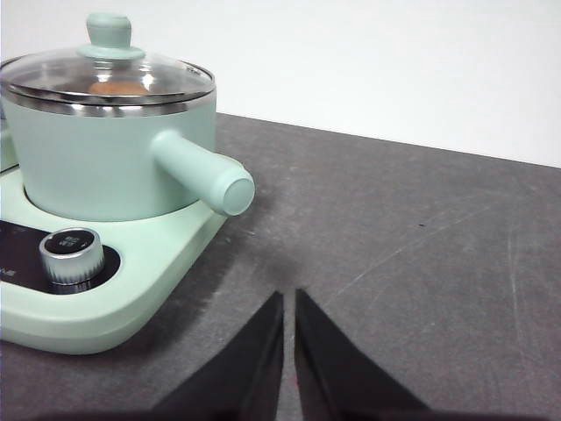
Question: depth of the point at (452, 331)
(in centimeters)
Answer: 31 cm

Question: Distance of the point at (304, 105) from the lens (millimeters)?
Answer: 717 mm

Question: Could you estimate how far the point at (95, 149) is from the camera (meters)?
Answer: 0.26 m

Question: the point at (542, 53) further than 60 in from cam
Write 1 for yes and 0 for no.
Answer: 0

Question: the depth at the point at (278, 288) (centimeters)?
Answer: 33 cm

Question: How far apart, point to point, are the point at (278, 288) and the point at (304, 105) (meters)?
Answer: 0.46 m

